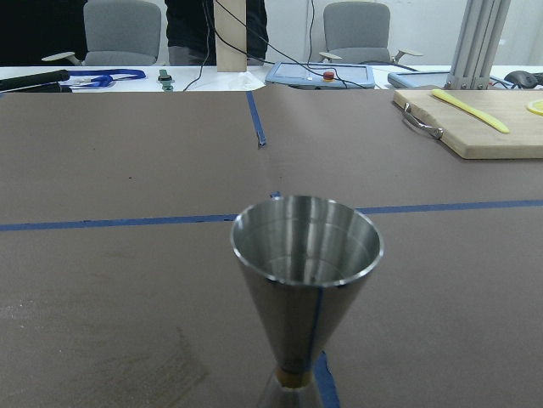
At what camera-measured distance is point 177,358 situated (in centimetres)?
22.4

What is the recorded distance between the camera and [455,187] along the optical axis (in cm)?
40.7

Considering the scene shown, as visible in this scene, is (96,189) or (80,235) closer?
(80,235)

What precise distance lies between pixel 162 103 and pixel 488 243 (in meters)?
0.50

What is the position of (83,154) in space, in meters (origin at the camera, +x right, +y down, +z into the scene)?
(-0.218, -0.060, 0.456)

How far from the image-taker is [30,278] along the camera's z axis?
10.92 inches

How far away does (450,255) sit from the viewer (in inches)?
12.21

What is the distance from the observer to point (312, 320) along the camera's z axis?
0.12 m

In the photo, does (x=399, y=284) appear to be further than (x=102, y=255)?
No

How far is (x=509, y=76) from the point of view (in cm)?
120.0

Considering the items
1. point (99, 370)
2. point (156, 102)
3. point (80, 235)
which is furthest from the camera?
point (156, 102)

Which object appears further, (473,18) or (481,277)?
(473,18)

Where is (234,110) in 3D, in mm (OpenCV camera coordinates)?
(-57, -146, 602)

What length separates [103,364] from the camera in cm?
22.0

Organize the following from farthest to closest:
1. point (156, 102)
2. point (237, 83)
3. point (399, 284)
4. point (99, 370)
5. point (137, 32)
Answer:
point (137, 32) > point (237, 83) > point (156, 102) > point (399, 284) > point (99, 370)

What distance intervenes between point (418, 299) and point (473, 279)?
5.1 cm

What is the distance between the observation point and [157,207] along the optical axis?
0.36 metres

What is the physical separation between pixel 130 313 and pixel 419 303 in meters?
0.19

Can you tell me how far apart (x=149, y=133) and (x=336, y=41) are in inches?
80.15

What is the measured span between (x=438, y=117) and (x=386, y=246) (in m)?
0.29

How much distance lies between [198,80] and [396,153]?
0.84m

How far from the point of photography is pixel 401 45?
2.55m

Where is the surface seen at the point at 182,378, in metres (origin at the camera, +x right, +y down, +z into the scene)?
(-0.048, 0.093, 0.213)
